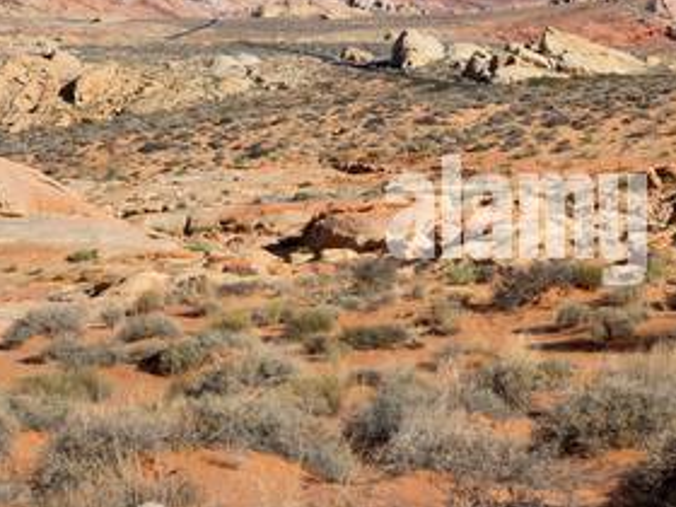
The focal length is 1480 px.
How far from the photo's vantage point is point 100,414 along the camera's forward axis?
956cm

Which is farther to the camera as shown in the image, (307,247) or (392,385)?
(307,247)

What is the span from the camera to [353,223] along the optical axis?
874 inches

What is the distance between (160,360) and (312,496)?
5.61 metres

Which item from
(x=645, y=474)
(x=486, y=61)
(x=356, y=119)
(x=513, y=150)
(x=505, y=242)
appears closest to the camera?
(x=645, y=474)

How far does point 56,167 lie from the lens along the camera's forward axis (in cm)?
3811

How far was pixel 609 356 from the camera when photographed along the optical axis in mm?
12210

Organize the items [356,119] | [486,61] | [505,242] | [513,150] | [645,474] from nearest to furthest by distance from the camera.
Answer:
[645,474] < [505,242] < [513,150] < [356,119] < [486,61]

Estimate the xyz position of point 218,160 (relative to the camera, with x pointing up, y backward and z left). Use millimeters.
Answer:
(2260, -37115, 2785)

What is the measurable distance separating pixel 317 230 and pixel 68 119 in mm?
27018

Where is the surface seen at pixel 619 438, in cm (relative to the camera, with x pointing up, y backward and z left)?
(-109, -859, -168)

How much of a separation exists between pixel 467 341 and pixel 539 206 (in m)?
10.5

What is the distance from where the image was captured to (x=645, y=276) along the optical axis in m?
15.6

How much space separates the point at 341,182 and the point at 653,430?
77.9ft

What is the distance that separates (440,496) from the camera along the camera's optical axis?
7.18m

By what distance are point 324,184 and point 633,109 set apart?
983cm

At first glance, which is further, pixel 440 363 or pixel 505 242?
pixel 505 242

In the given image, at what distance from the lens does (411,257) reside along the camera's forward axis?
1952cm

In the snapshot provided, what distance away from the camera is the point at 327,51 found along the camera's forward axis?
2873 inches

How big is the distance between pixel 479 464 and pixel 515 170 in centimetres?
2388

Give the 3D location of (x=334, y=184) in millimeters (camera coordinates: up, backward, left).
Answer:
(1455, -31879, -36)

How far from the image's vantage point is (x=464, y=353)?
12.8 metres

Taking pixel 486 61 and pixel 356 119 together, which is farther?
pixel 486 61
